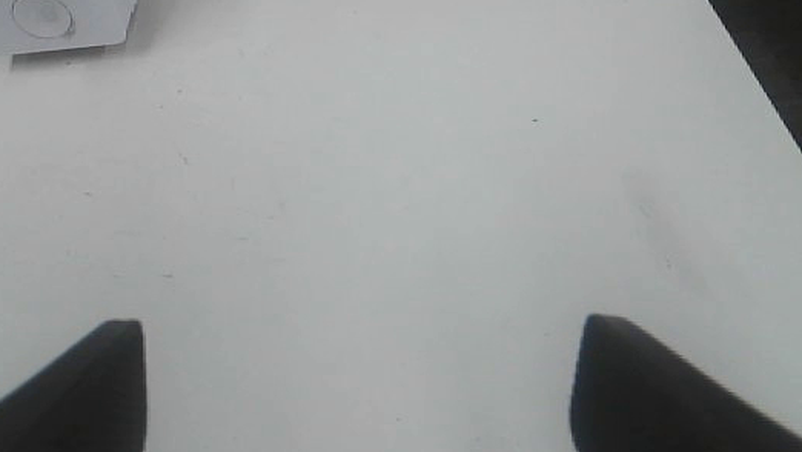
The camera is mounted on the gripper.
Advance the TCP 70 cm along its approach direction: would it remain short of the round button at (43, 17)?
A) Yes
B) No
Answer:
B) No
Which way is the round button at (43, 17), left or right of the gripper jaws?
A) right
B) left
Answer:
B) left
